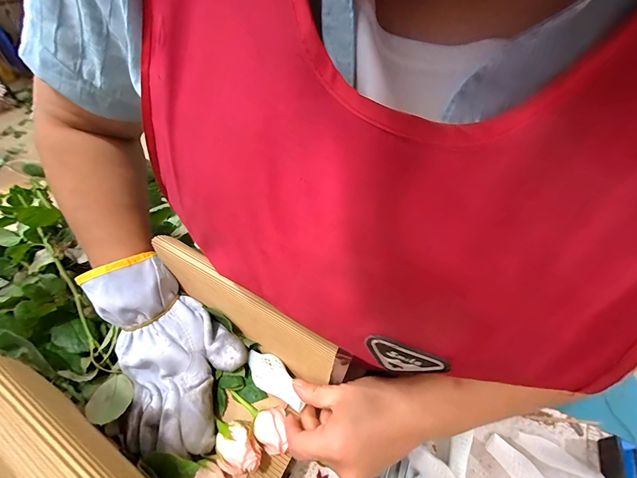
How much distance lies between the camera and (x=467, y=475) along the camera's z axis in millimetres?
320

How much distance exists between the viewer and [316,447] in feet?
0.72

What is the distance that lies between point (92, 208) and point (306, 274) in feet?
0.78

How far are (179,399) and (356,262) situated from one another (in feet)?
0.86

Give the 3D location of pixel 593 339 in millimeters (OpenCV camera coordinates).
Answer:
(130, 48, 136)

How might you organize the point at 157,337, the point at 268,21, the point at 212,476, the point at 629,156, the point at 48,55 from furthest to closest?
1. the point at 157,337
2. the point at 212,476
3. the point at 48,55
4. the point at 268,21
5. the point at 629,156

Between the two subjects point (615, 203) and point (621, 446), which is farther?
point (621, 446)

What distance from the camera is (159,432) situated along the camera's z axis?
268 millimetres

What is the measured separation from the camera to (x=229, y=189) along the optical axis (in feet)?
0.53

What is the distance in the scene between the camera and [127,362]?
0.30 m

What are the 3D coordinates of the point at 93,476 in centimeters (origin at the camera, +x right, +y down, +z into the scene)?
(-19.2, 20.3, 24.6)

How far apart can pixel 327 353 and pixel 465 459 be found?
24.1cm

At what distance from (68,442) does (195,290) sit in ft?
0.51

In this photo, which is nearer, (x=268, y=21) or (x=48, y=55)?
(x=268, y=21)

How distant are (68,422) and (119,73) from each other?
0.959 feet

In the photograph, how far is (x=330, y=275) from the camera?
148mm

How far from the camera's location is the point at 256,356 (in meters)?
0.32

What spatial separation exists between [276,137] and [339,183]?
0.135 feet

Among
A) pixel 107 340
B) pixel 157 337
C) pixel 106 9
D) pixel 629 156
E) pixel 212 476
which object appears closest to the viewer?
pixel 629 156

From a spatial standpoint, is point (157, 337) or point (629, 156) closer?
point (629, 156)

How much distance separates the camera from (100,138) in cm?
26.9

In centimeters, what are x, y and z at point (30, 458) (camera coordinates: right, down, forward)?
(-22.5, 17.2, 22.5)

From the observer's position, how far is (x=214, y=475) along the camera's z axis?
0.24m
